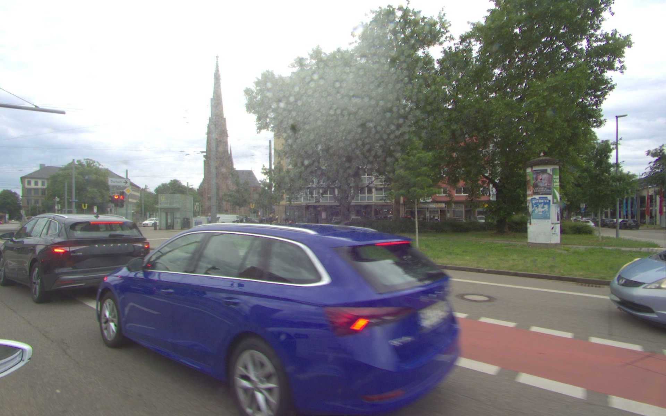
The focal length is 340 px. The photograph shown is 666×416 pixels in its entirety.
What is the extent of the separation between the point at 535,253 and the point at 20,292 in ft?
56.0

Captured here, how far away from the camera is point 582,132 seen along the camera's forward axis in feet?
74.3

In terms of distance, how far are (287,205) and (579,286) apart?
123ft

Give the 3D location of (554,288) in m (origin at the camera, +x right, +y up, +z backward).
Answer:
(5.10, -1.65, -7.86)

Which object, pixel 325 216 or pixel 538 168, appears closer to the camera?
pixel 538 168

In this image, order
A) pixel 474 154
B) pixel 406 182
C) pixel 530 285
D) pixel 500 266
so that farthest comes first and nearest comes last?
pixel 474 154 > pixel 406 182 > pixel 500 266 > pixel 530 285

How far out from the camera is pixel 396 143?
28.3m

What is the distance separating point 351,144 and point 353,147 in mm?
356

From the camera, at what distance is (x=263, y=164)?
21175 mm

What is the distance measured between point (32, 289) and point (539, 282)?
1173 cm

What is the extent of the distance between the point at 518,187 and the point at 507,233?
3.73 m

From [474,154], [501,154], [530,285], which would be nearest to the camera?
[530,285]

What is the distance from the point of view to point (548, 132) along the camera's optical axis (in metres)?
20.1

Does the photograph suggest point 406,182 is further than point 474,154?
No

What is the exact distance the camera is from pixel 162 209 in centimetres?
4230

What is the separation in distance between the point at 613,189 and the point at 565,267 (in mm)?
13230

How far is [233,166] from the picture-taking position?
3154 cm

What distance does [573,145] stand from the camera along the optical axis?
2440 centimetres

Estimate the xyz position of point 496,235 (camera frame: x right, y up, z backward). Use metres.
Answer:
(13.10, -1.62, -27.28)

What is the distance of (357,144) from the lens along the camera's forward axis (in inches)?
1120

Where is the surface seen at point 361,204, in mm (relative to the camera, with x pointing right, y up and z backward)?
(4227, 1531, -51784)

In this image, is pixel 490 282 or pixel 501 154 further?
pixel 501 154

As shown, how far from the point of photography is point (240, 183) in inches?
1248
